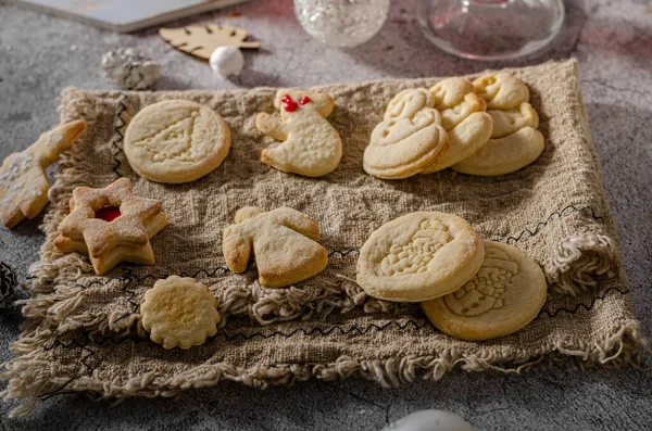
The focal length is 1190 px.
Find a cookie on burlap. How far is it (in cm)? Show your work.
Location: (419, 257)
Endpoints: (358, 273), (481, 241)
Span in the image = √((481 − 358)² + (273 − 241)²) = 127 px
Real span ≈ 6.5 cm
Depth = focal length × real span ÷ span in the image = 1190 × 6.5 ÷ 127 = 60.9 cm
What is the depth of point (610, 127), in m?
0.719
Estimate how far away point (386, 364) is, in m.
0.587
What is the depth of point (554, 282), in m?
0.607
